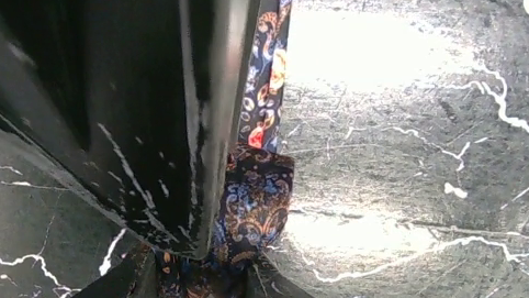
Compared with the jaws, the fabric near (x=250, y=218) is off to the right.
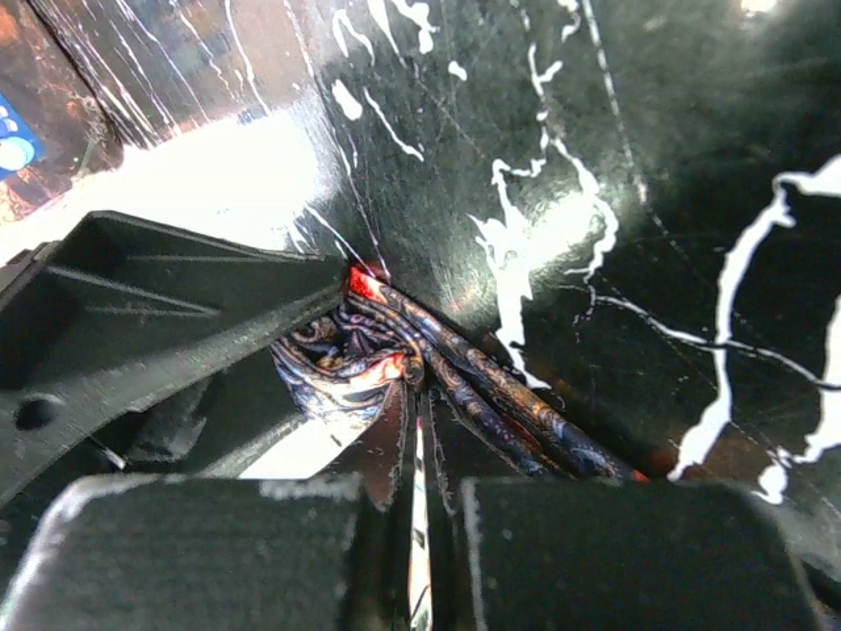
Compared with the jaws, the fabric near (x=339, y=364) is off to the left.
